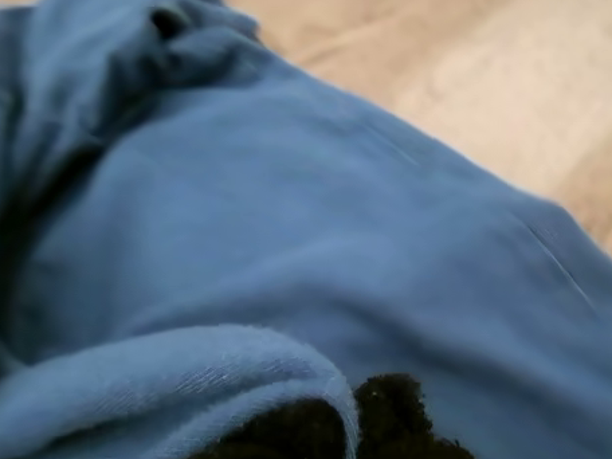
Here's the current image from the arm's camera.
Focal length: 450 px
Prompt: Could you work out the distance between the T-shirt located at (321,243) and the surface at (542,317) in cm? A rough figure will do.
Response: The estimated distance from the surface at (542,317) to the T-shirt located at (321,243) is 7 centimeters.

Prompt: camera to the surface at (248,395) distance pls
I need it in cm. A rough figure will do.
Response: The range from the camera to the surface at (248,395) is 10 centimeters.

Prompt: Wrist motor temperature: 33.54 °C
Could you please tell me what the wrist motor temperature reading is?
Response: It is 33.54 °C

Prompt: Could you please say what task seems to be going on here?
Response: The robot seems to be handling or folding a piece of clothing.

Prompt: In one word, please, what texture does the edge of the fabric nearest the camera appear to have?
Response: Fuzzy

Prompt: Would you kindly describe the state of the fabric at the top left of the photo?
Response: Crumpled and bunched up

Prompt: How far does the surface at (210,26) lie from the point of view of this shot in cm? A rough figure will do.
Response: The surface at (210,26) sits 21 centimeters from the camera.

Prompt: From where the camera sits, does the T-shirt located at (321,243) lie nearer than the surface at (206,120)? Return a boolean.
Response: True

